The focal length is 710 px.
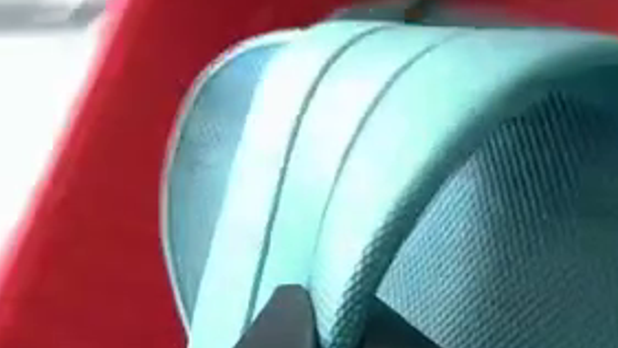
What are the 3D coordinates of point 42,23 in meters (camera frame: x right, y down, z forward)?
(-0.984, -0.555, 2.592)

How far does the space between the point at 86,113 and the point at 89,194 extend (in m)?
0.06

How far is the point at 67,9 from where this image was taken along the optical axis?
2551 millimetres

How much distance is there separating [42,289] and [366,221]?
1.366 ft

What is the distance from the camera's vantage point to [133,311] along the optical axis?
516 millimetres

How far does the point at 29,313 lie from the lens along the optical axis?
453 millimetres

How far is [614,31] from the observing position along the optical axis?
0.51m

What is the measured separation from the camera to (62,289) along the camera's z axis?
47.1 cm

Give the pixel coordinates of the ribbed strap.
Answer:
(265, 161)

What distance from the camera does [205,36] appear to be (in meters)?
0.56

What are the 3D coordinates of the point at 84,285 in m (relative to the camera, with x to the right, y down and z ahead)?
(-0.156, 0.077, 0.485)

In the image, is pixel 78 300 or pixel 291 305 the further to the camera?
pixel 78 300

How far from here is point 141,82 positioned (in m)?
0.52

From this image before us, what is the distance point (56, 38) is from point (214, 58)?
2.14 m

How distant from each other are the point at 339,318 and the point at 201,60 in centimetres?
49.0

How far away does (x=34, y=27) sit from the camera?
2.60 metres
